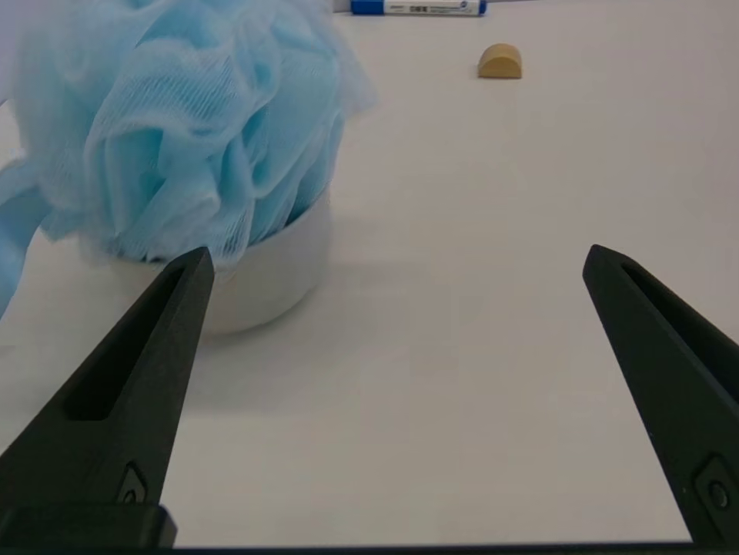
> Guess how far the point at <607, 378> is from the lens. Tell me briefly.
Looks like 23 cm.
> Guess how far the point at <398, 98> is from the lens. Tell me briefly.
Looks like 41 cm.
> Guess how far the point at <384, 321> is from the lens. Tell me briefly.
Looks like 26 cm.
